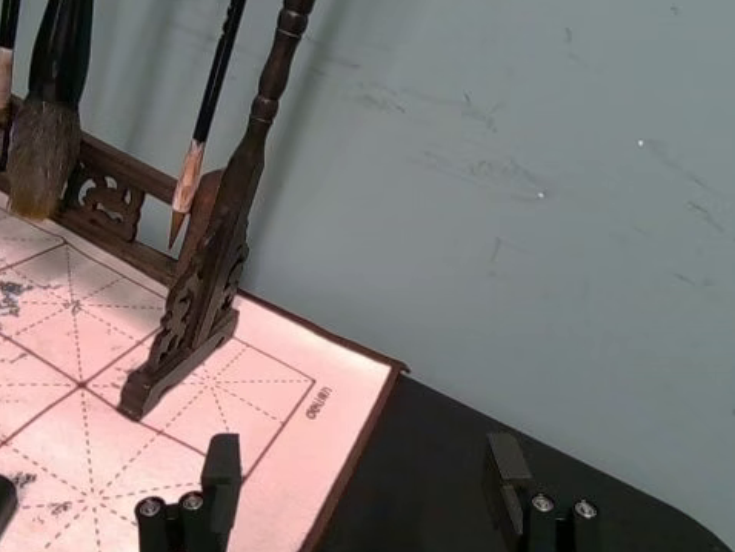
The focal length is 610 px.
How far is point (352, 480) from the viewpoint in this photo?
0.32 m

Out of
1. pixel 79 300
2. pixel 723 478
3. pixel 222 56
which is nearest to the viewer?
pixel 222 56

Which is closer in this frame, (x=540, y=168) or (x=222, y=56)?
(x=222, y=56)

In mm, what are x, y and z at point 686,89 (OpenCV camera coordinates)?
(174, -102, 336)

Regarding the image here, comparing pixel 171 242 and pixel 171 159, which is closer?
pixel 171 242

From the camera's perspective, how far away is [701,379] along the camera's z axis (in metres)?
0.39

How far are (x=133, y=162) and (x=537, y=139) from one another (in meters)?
0.23

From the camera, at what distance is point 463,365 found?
0.43 metres

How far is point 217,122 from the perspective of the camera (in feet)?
1.34

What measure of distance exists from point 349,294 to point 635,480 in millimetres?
233

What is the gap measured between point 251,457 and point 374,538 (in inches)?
2.86

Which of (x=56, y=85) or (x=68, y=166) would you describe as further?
(x=68, y=166)

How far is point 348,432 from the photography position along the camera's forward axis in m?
0.35

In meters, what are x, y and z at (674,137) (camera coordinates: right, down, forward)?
(0.172, -0.078, 0.346)

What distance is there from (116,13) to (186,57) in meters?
0.06

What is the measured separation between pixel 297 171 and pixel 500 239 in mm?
141

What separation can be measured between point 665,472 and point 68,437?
0.37 meters

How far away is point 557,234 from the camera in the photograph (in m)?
0.38

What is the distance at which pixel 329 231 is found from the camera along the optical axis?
0.42 meters

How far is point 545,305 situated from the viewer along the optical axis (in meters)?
0.40

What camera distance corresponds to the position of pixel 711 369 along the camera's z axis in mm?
386

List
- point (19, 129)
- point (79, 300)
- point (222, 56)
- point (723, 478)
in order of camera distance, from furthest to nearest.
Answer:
point (723, 478), point (79, 300), point (19, 129), point (222, 56)

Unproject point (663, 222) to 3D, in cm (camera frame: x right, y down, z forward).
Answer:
(17.3, -3.2, 36.2)
